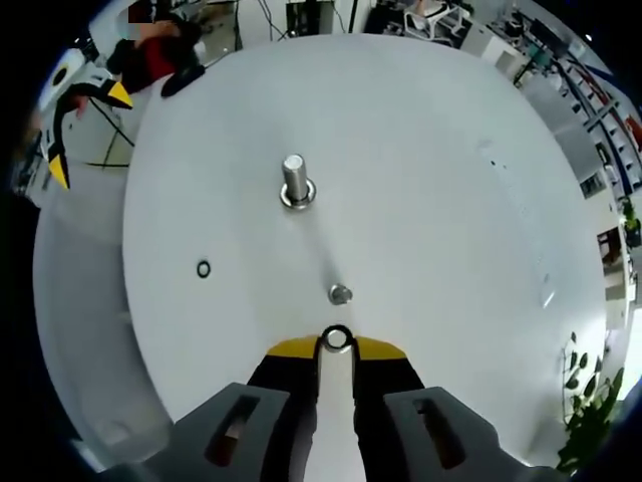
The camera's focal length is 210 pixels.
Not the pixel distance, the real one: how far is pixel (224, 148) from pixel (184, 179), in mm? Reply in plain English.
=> The direct distance between pixel (224, 148) and pixel (184, 179) works out to 68 mm.
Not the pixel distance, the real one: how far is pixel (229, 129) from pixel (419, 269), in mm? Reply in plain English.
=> The direct distance between pixel (229, 129) and pixel (419, 269) works out to 304 mm.
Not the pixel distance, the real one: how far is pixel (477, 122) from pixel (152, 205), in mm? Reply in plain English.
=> The direct distance between pixel (477, 122) and pixel (152, 205) works out to 564 mm.
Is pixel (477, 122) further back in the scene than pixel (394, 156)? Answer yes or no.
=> Yes.
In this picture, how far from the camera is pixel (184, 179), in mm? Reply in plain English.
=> Measured from the camera, pixel (184, 179) is 223 mm away.
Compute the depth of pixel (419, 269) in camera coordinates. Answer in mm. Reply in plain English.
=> Looking through the camera, pixel (419, 269) is about 210 mm away.
